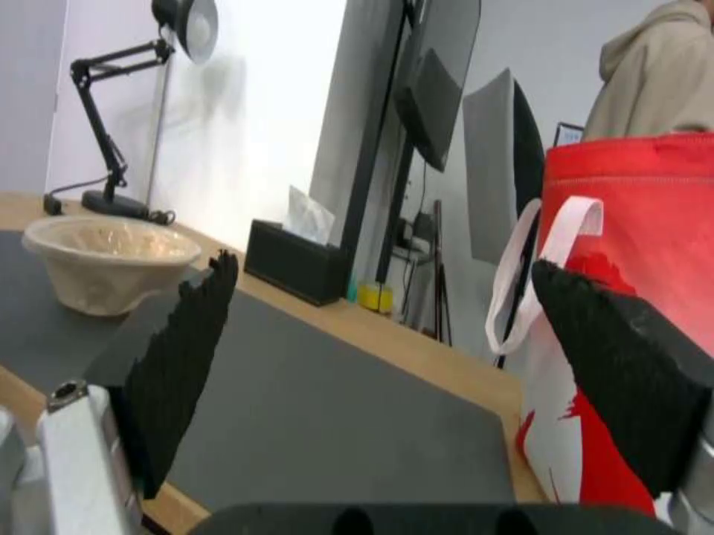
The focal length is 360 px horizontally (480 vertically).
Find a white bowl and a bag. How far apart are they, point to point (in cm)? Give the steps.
White bowl: at (105, 262), depth ≈ 41.2 cm
Bag: at (628, 210), depth ≈ 25.4 cm
Offset in the image plane ≈ 48.6 cm
Depth offset = 41.2 - 25.4 = 15.8 cm
Distance = √(offset in the image plane² + depth offset²) = √(48.6² + 15.8²) = 51.1 cm
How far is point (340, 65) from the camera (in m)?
0.938
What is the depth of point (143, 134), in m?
1.098
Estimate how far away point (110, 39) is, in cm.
111.9
